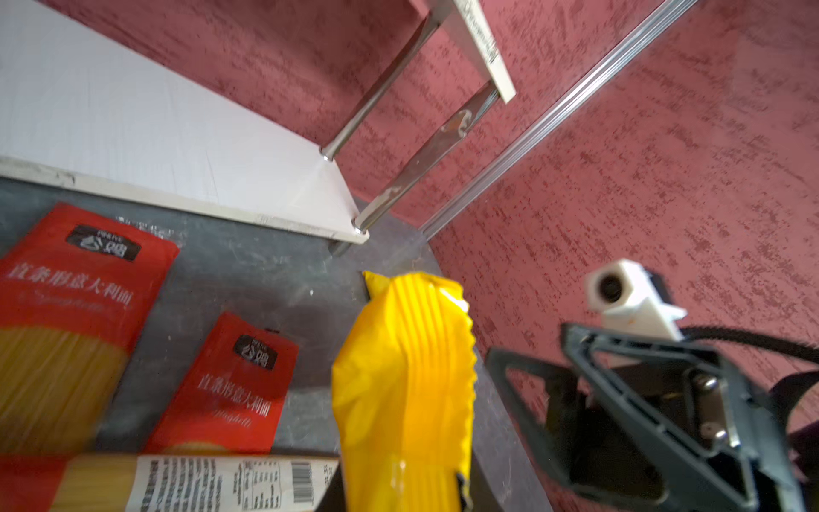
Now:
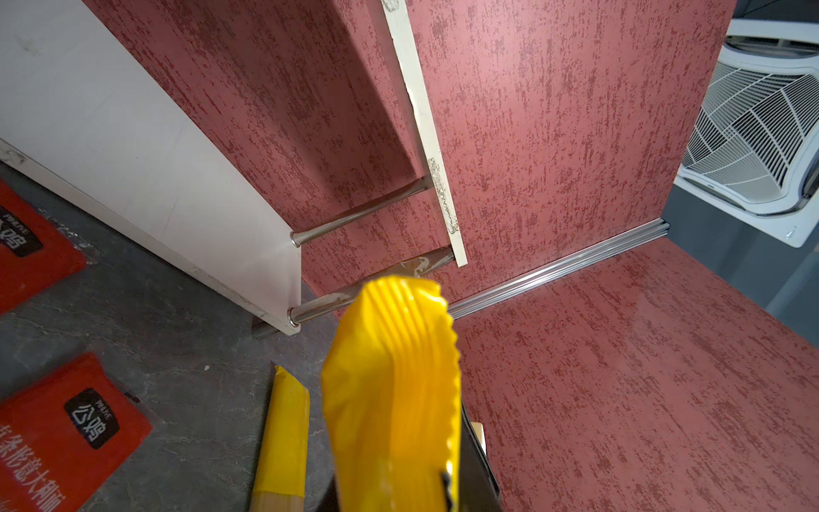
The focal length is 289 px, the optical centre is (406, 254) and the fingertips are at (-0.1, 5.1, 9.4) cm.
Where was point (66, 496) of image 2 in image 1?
[271, 402]
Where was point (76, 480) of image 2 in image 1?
[271, 391]
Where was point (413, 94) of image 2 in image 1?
out of view
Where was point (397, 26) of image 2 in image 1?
out of view
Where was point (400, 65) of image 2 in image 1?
out of view
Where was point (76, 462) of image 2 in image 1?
[264, 381]
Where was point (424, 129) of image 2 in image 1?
out of view
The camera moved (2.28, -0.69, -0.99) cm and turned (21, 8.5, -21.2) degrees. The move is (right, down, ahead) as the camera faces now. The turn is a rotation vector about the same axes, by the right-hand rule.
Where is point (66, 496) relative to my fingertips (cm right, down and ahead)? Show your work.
Match in image 1: (271, 402)
Lens distortion: small
With the camera's turn undone = (271, 402) rotated by (-21, -8.5, 21.2) degrees = (72, 499)
Disparity in x = 72 - 66 = 6 px, too small to triangulate
Depth ~ 19.4 cm
Right of the camera ~ -22.9 cm
Down from the camera ~ 15.3 cm
From the fingertips = (right, down, depth) - fingertips = (-22.9, 15.3, 19.4) - (-0.1, 5.1, 9.4) = (-22.8, 10.2, 10.0) cm
Between the fingers? no
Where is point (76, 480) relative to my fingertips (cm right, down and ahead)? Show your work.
Match in image 1: (271, 391)
Lens distortion: small
With the camera's turn undone = (271, 391) rotated by (-21, -8.5, 21.2) degrees = (84, 480)
Disparity in x = 84 - 76 = 8 px, too small to triangulate
Depth ~ 20.0 cm
Right of the camera ~ -22.9 cm
Down from the camera ~ 14.7 cm
From the fingertips = (right, down, depth) - fingertips = (-22.9, 14.7, 20.0) - (-0.1, 5.1, 9.4) = (-22.8, 9.6, 10.6) cm
Between the fingers? no
